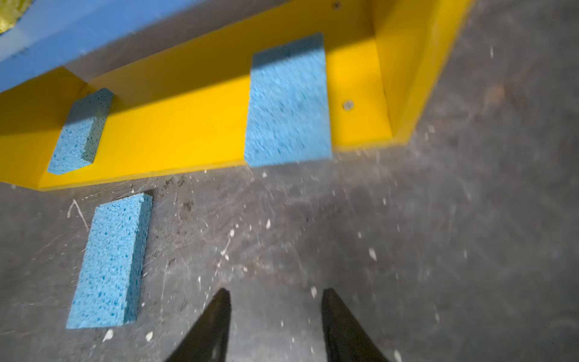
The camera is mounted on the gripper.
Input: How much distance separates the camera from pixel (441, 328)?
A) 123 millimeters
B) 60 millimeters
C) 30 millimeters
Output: A
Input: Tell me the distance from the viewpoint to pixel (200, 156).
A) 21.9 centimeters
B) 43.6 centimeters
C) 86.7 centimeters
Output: A
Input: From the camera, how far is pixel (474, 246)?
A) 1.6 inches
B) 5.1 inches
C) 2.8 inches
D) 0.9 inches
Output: B
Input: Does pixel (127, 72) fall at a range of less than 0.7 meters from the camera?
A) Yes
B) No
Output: A
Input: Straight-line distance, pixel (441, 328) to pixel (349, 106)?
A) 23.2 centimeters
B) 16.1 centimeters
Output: B
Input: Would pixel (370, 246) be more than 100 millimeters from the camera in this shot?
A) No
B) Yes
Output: B
